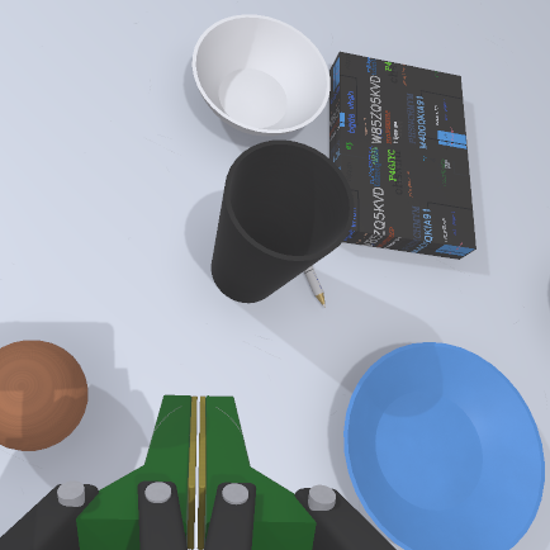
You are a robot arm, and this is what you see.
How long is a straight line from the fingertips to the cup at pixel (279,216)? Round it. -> 26 centimeters.
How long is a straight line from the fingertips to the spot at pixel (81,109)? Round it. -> 35 centimeters.
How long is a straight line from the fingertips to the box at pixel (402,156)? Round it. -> 37 centimeters.
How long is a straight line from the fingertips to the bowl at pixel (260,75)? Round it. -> 40 centimeters.
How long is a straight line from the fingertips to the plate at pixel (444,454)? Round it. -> 31 centimeters.
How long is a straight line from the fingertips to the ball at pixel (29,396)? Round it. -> 17 centimeters.
